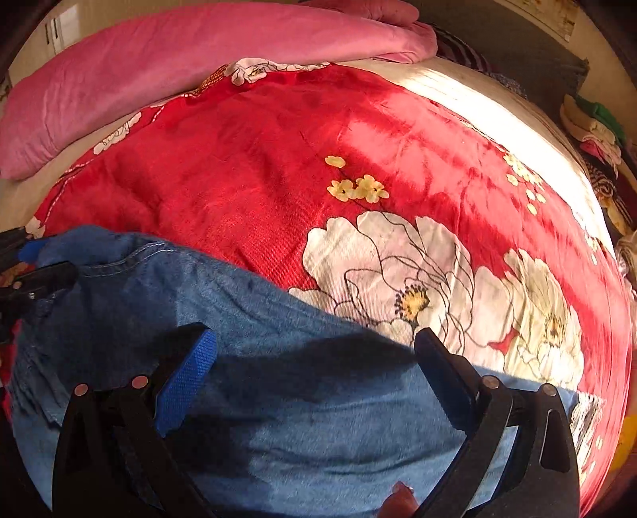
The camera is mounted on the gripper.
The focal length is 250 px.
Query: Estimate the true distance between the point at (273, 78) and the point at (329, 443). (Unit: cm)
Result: Roughly 41.2 centimetres
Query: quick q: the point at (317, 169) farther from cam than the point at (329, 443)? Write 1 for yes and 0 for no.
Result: 1
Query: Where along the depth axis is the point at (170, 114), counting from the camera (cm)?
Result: Roughly 24.4 centimetres
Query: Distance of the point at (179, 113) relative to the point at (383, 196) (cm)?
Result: Roughly 29.0 centimetres
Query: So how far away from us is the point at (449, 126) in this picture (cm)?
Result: Roughly 26.2 centimetres
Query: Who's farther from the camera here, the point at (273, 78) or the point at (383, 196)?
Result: The point at (273, 78)
